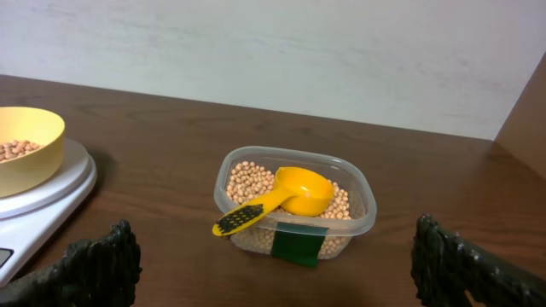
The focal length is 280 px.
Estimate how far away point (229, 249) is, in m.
0.290
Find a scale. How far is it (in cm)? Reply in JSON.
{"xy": [35, 210], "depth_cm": 27.0}
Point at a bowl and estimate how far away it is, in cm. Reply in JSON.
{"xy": [31, 124], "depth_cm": 31.0}
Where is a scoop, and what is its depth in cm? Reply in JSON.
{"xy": [302, 193], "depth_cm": 28.3}
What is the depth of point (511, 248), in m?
0.337
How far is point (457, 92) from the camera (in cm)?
59.1
